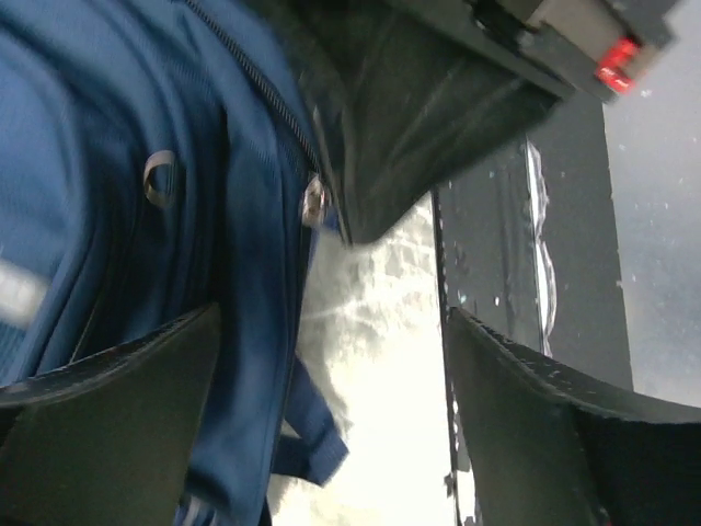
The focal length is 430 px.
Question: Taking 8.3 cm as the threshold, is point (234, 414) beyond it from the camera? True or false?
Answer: True.

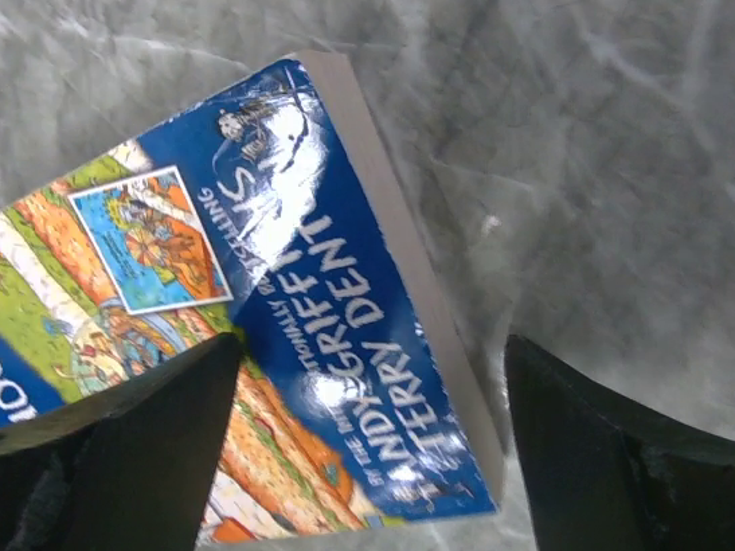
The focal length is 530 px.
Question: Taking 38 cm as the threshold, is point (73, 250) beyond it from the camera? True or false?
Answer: False.

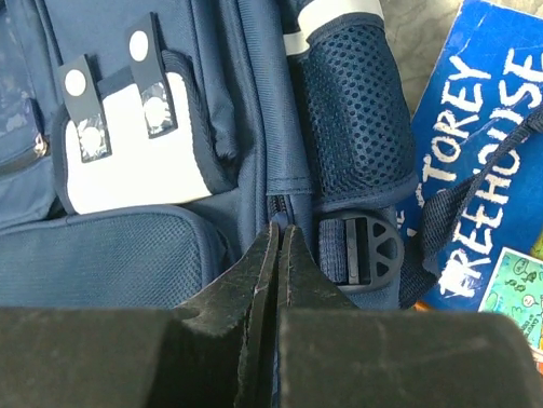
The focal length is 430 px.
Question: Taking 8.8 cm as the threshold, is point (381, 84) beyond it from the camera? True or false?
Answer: True.

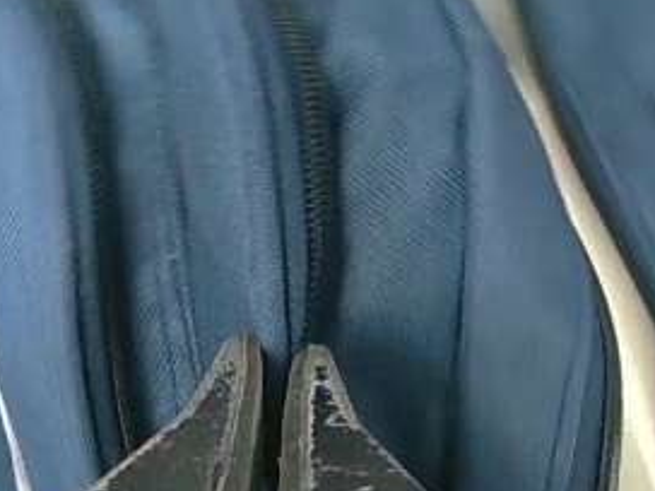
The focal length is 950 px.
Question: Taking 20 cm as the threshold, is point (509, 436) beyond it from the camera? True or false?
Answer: False.

